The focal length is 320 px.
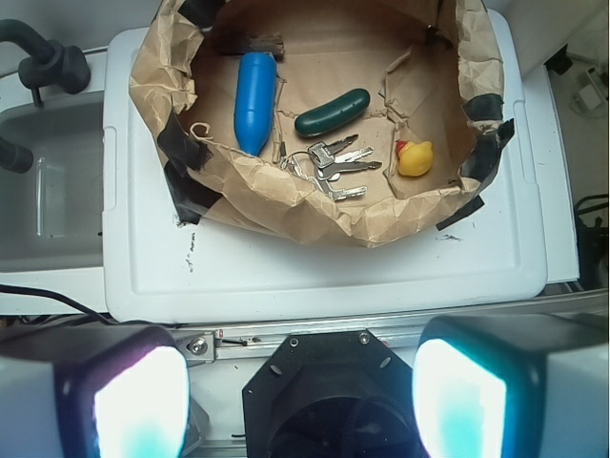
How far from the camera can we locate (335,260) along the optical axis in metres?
0.290

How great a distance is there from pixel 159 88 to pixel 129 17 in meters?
0.172

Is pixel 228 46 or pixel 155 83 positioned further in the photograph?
pixel 228 46

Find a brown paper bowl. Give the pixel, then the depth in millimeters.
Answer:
[287, 204], 181 millimeters

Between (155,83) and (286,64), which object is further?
(286,64)

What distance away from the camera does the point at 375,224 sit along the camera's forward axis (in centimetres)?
18.1

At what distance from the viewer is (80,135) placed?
0.310 m

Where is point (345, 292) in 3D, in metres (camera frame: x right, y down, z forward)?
(0.051, 0.054, 0.287)

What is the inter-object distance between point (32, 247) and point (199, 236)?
177 millimetres

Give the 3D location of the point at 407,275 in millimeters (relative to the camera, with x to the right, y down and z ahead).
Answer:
(109, 38, 289)

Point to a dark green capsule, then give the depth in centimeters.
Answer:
(333,112), 28.2 centimeters

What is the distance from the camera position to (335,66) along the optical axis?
305 mm

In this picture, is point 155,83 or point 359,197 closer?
point 155,83

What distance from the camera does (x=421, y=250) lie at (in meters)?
0.291

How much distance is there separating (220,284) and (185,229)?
0.201ft

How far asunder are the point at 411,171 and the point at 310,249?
0.116m

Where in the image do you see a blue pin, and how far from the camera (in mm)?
(254, 100), 277 mm

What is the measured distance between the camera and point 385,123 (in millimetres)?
301

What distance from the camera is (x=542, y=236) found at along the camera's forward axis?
11.45 inches

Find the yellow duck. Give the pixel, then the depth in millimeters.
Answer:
(416, 157), 274 millimeters

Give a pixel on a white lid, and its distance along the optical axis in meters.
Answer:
[315,268], 0.289 meters

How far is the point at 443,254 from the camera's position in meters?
0.290
